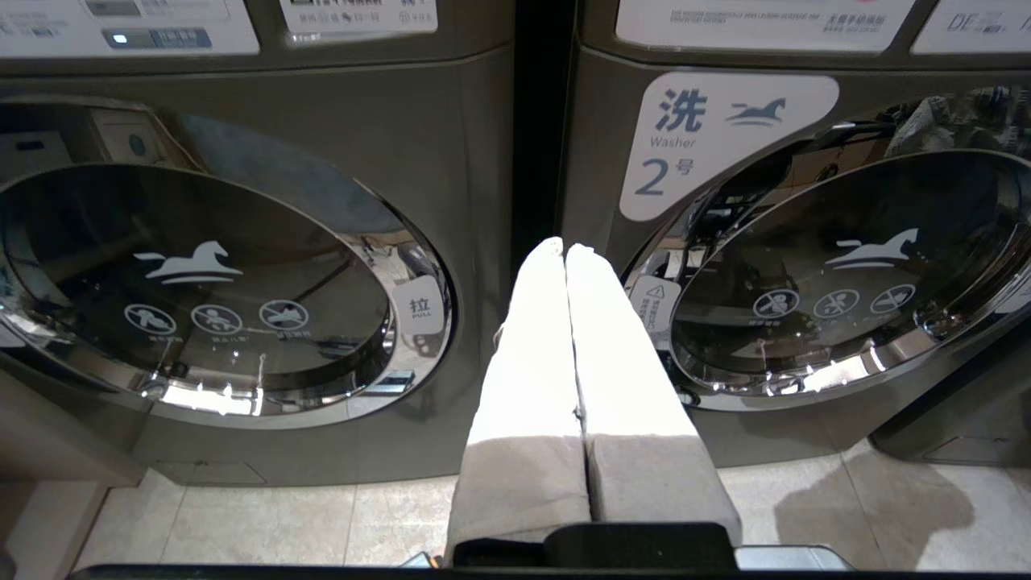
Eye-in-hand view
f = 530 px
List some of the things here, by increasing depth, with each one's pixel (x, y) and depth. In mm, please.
1. gray washing machine: [813, 214]; 524 mm
2. gray washing machine: [257, 243]; 525 mm

